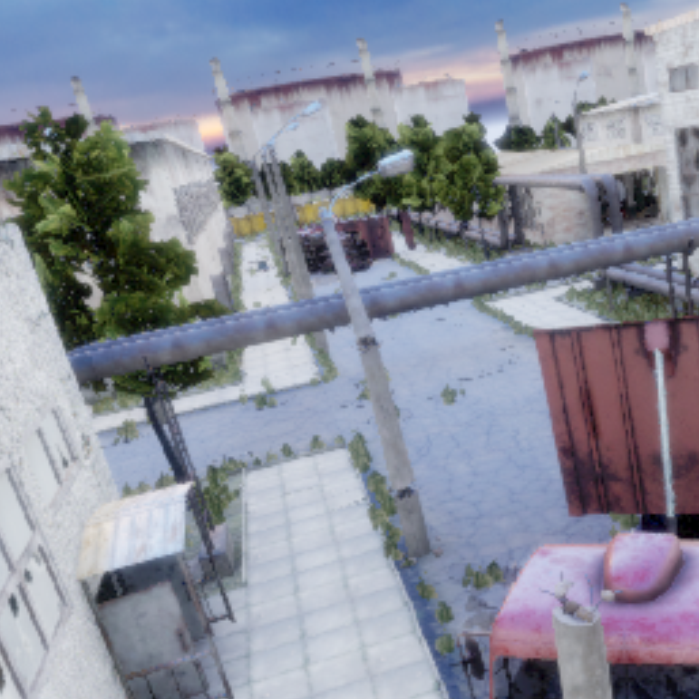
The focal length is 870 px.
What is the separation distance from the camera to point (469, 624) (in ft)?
50.2

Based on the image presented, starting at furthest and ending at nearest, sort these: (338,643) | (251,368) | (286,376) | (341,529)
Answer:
(251,368) → (286,376) → (341,529) → (338,643)

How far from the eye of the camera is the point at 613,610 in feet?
25.8

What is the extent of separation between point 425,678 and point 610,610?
6939mm

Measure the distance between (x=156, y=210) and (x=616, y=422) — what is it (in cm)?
3203

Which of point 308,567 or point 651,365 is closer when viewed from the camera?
point 651,365

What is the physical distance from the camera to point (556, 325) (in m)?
37.2

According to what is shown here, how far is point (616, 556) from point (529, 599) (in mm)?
996

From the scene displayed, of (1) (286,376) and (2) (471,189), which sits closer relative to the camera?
(1) (286,376)

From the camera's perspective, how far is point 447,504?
20948 mm

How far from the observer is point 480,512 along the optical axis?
20002 mm

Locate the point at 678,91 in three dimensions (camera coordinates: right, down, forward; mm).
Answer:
(15007, -11707, 39157)

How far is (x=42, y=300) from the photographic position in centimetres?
1785

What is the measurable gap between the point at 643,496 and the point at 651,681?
252cm

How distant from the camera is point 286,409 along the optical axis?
33.2m

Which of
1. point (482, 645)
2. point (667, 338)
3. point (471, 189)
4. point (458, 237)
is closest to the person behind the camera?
point (667, 338)

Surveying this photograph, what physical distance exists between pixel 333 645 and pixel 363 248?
52.5 metres

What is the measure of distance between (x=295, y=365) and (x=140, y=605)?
83.7 ft

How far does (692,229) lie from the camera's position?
19.9m

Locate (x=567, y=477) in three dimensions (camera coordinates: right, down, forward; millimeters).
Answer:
(2877, 1688, 11130)

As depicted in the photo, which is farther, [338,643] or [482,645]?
[338,643]

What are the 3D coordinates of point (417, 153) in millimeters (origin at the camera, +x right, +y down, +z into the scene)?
(5842, -14806, 70720)

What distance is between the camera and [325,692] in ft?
47.4
